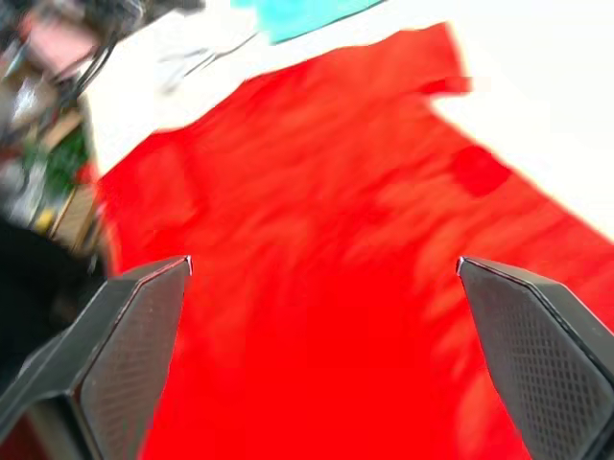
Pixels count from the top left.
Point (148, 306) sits 2.9 in from the camera.
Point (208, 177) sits 13.6 in from the camera.
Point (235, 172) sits 13.3 in from the camera.
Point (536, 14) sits 12.9 in from the camera.
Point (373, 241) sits 9.7 in from the camera.
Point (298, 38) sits 17.5 in from the camera.
